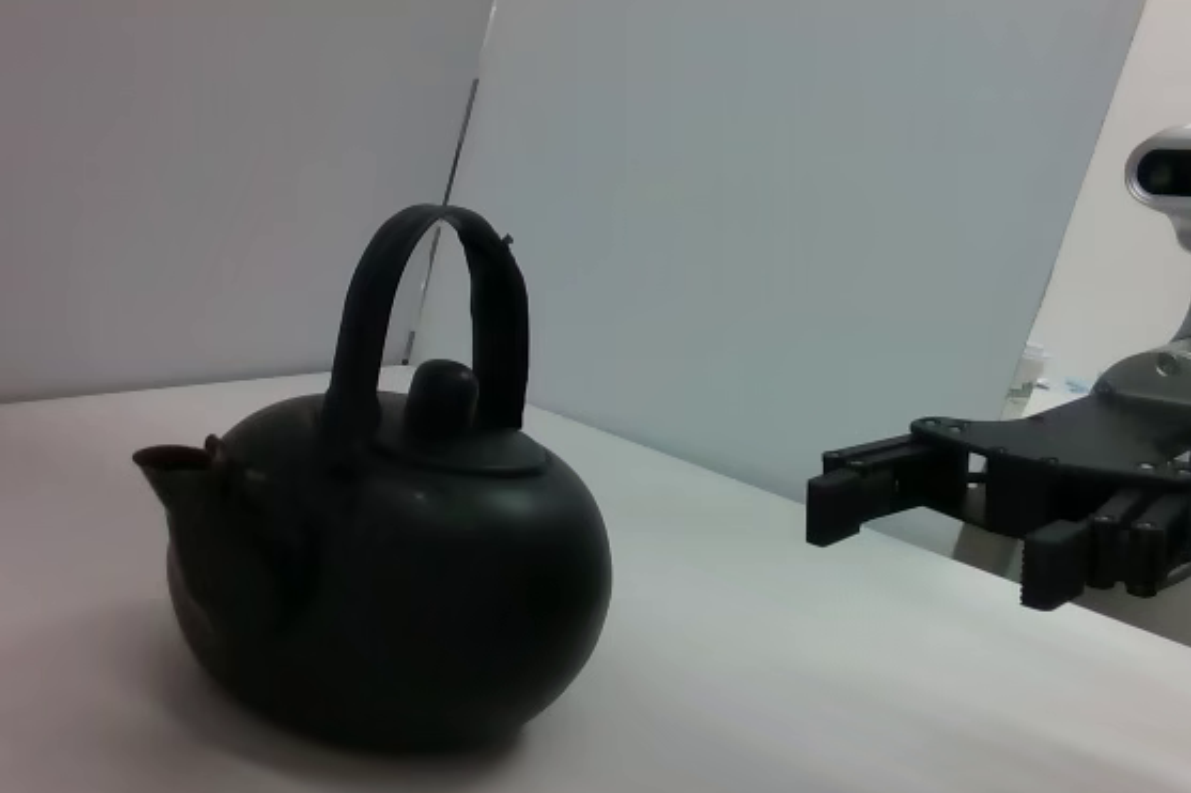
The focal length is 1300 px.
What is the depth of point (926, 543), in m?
0.828
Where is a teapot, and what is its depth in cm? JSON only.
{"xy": [388, 563], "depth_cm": 35.1}
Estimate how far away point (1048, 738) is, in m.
0.548
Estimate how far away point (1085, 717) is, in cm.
58.8
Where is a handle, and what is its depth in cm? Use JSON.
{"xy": [349, 420], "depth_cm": 35.7}
